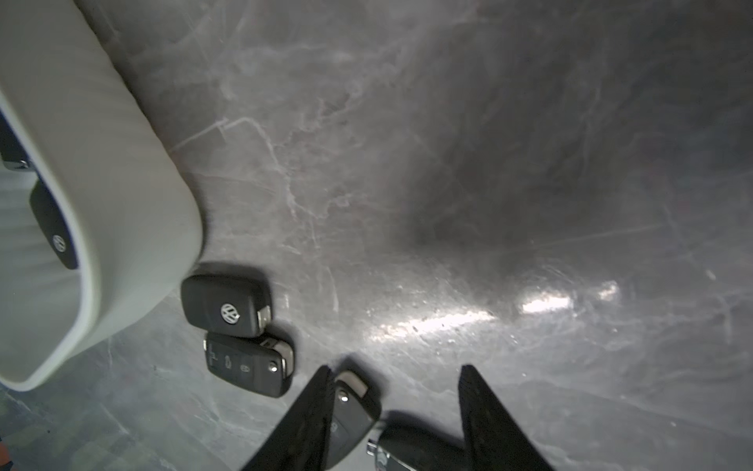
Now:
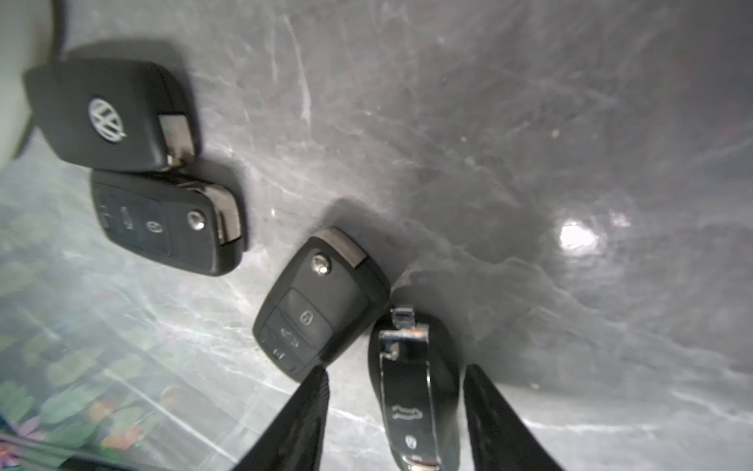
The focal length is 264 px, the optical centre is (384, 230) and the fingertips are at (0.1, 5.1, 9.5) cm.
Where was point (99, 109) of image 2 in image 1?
[227, 308]
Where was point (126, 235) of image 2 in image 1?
[225, 371]
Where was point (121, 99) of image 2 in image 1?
[240, 304]
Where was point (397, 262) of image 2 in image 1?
[386, 389]
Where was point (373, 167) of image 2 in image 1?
[370, 338]
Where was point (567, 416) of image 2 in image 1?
out of view
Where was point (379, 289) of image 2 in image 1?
[375, 410]
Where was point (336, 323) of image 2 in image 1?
[351, 431]
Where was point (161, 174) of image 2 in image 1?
[254, 339]
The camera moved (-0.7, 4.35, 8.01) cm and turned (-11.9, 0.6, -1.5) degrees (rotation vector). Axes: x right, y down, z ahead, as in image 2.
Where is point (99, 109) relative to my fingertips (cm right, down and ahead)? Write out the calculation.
Same point in image 1: (227, 308)
Lens distortion: small, but non-square pixels can throw off triangulation
Depth ~ 8.5 cm
Right of the camera ~ -9.2 cm
Down from the camera ~ -3.6 cm
Offset = (right, down, depth) - fingertips = (-9.2, -3.6, 8.5) - (0.1, 5.1, 9.5) = (-9.3, -8.7, -1.0) cm
Between the fingers? no
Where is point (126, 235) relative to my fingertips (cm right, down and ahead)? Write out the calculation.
Same point in image 1: (225, 371)
Lens distortion: small
Without the rotation = (225, 371) rotated by (11.9, -0.6, 1.5) degrees = (232, 304)
Disparity in x = 232 - 126 = 106 px
Pixels from centre = 232 - 384 = -152 px
Depth = (focal length * move right - pixels from centre * move ahead) / disparity = (264 * (-0.7) - (-152) * 8.01) / 106 = (-184.8 - (-1217.52)) / 106 = 1032.72 / 106 = 9.7 cm
Right of the camera = (x - centre x) * depth / focal length = (126 - 384) * 9.7 / 264 = -9.5 cm
Down from the camera = (y - centre y) * depth / focal length = (235 - 230) * 9.7 / 264 = 0.2 cm
Offset = (right, down, depth) - fingertips = (-9.5, 0.2, 9.7) - (0.1, 5.1, 9.5) = (-9.6, -4.9, 0.2) cm
Between the fingers? no
